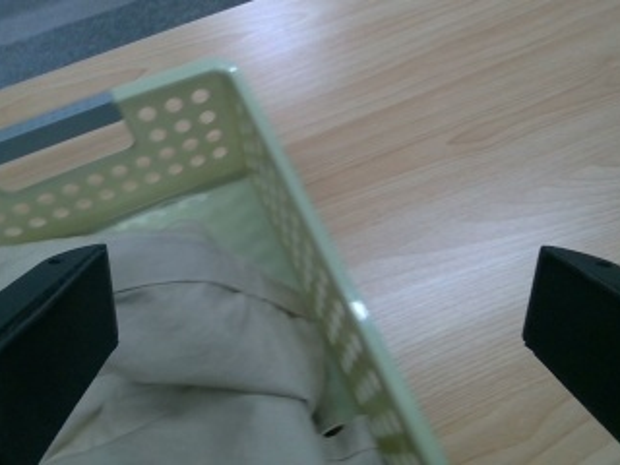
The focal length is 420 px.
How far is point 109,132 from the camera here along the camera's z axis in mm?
307

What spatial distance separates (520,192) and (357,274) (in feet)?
0.38

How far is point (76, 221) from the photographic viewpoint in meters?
0.26

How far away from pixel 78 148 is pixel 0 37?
1.51 meters

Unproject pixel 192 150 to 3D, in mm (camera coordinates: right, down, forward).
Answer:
(-72, -51, 254)

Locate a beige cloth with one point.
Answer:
(202, 369)

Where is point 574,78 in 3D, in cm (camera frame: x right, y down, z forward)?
(18.8, -11.0, 31.1)

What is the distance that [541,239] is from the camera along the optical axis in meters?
0.26

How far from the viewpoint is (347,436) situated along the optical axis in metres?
0.20

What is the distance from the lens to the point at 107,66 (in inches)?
13.44

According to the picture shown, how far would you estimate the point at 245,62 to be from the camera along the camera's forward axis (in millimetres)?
333

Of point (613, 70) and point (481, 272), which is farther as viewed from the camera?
point (613, 70)

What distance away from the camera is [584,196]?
10.52 inches

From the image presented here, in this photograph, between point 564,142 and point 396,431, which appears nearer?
point 396,431

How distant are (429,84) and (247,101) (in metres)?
0.17

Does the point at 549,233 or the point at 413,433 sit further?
the point at 549,233

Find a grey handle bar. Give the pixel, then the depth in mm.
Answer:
[41,132], 207 mm

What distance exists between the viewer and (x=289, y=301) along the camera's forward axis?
22.0cm
